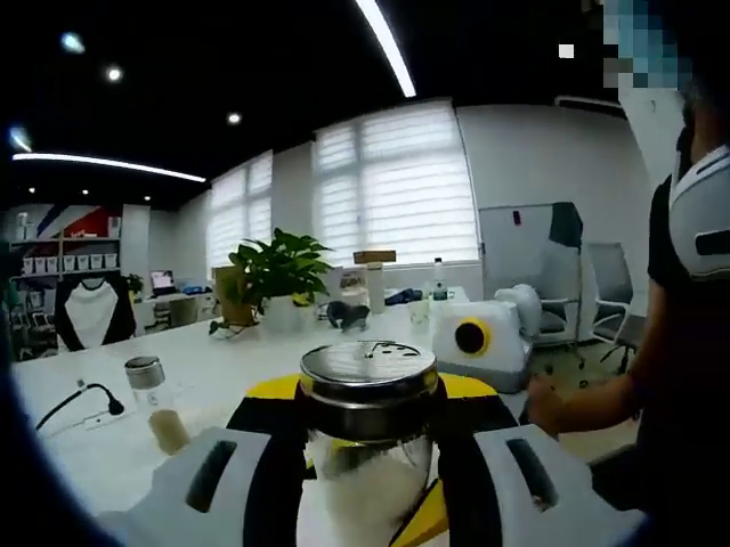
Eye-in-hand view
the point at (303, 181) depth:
2642 millimeters
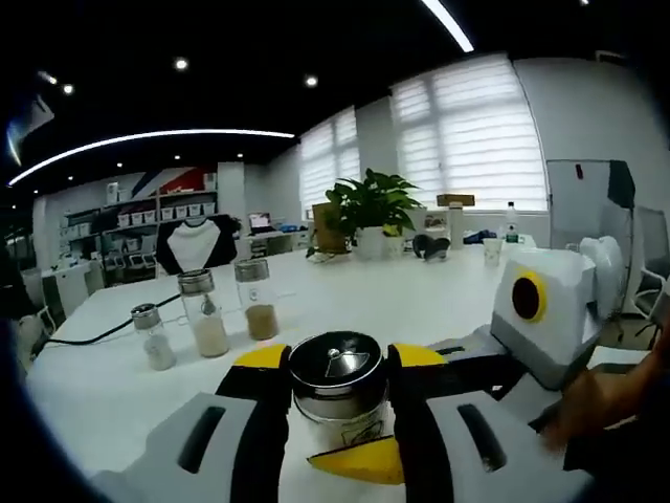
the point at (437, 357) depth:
83 millimeters
